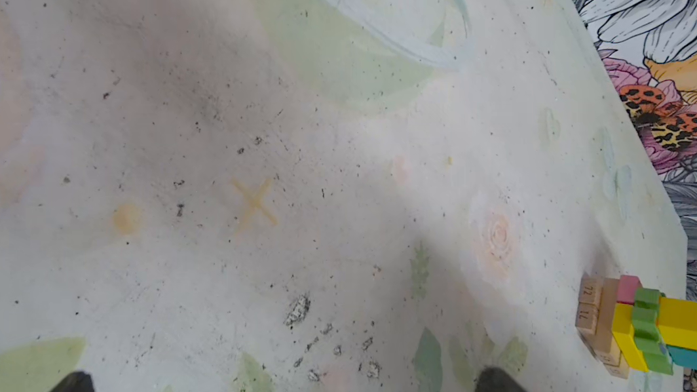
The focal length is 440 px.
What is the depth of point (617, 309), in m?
0.430
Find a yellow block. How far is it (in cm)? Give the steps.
Pixel: (681, 315)
Edges: (681, 347), (688, 301)
Size in pixels = sqrt((688 - 681)^2 + (347 - 301)^2) = 47 px
True size ≈ 4.0 cm
Distance = focal length * true size / size in pixels = 440 * 4.0 / 47 = 37.4 cm
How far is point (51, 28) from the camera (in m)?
0.173
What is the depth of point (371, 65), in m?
0.288
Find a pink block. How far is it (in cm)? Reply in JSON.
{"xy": [629, 282], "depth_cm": 44.1}
